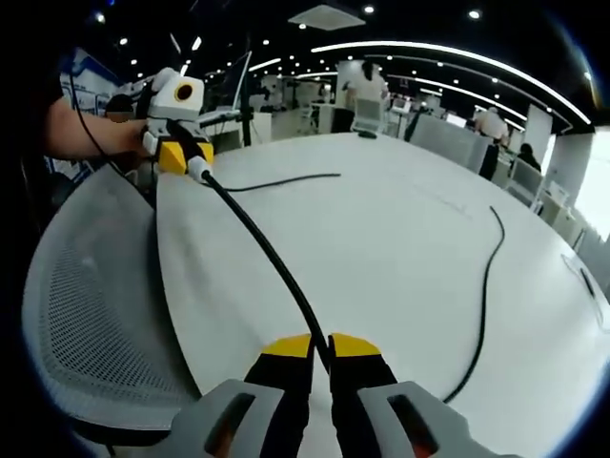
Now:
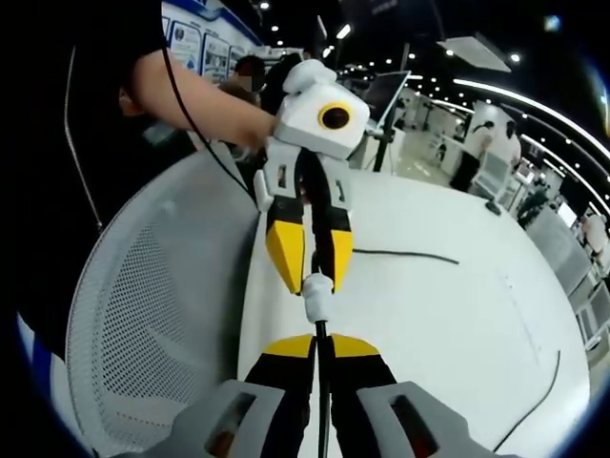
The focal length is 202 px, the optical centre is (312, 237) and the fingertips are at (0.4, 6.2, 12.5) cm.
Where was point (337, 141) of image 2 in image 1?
[189, 108]
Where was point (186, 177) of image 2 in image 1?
[92, 189]
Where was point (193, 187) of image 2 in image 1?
[97, 198]
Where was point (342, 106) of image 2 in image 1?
[187, 83]
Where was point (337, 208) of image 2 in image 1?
[197, 137]
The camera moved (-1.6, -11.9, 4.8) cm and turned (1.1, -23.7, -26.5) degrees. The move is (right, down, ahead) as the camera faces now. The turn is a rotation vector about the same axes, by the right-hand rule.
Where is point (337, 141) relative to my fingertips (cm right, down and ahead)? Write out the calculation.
Same point in image 1: (189, 108)
Lens distortion: too large to triangulate
Depth: about 17.2 cm
Right of the camera: about 2.3 cm
Down from the camera: about -8.9 cm
Offset = (right, down, depth) - fingertips = (2.3, -8.9, 17.2) - (0.4, 6.2, 12.5) = (1.9, -15.1, 4.7) cm
If I closed now, would that point be between the fingertips? no
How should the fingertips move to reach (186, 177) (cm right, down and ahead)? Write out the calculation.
Same point in image 1: (92, 189)
Lens distortion: too large to triangulate
Depth: about 24.1 cm
Right of the camera: about -18.2 cm
Down from the camera: about -8.5 cm
Offset = (right, down, depth) - fingertips = (-18.2, -8.5, 24.1) - (0.4, 6.2, 12.5) = (-18.6, -14.7, 11.6) cm
If I closed now, would that point be between the fingertips? no
